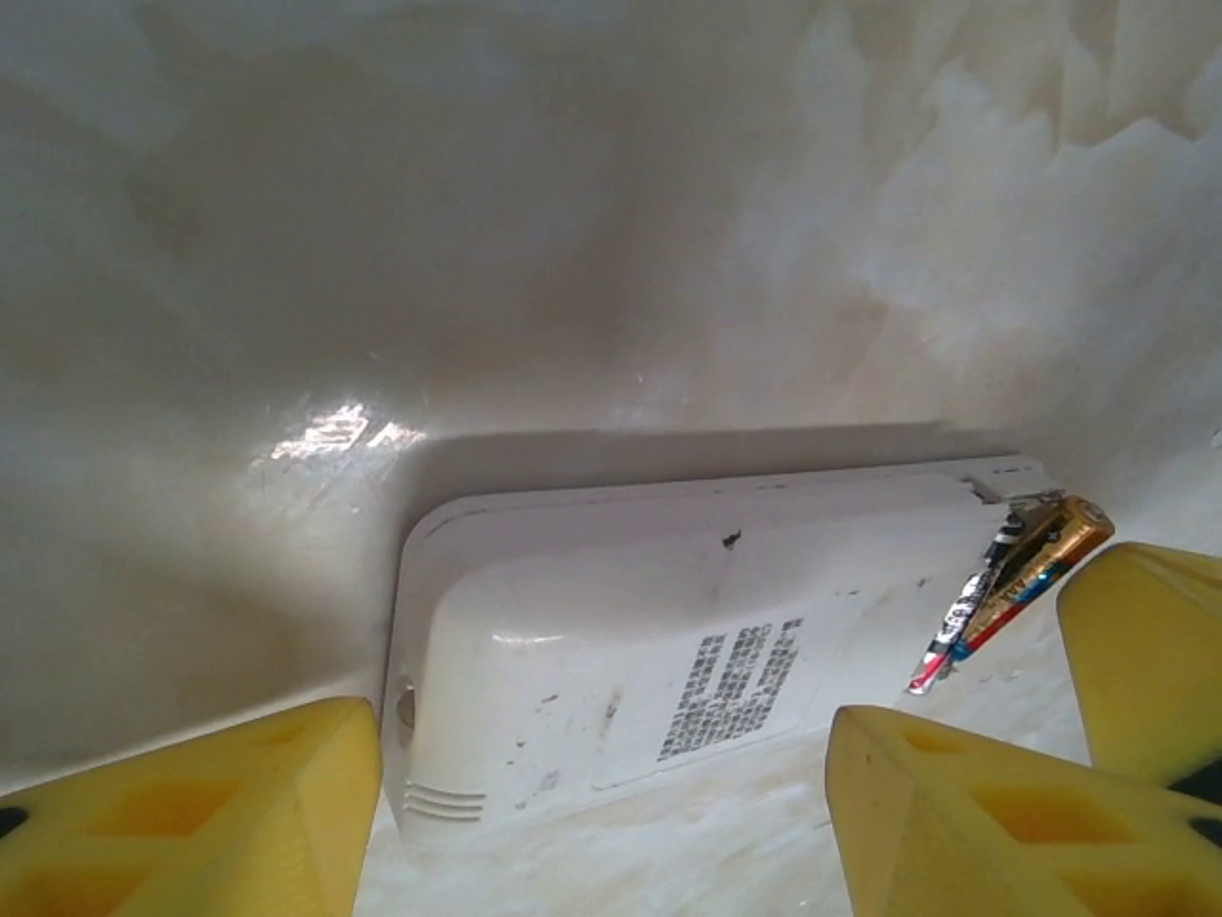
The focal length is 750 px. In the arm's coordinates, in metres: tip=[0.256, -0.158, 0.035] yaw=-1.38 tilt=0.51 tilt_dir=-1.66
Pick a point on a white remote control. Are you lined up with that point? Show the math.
White remote control: at (669, 640)
Spot straight below the gripper: (587, 711)
Error right in the image ~ 0.012 m
Error up in the image ~ 0.008 m
Image right, in the arm's axes = (cos(yaw), sin(yaw)) = (cos(-1.38), sin(-1.38)) = (0.190, -0.982)
Image up, in the arm's axes = (-sin(yaw), cos(yaw)) = (0.982, 0.190)
Move = error right * image right + error up * image up = 0.012 * (0.190, -0.982) + 0.008 * (0.982, 0.190) = (0.010, -0.010) m
Goal = tip + move = (0.256, -0.158) + (0.010, -0.010) = (0.266, -0.168) m
Distance to move = sqrt(0.010**2 + (-0.010)**2) = 0.014 m
Lined up (within 0.02 m)? 0.014 < 0.02, so yes
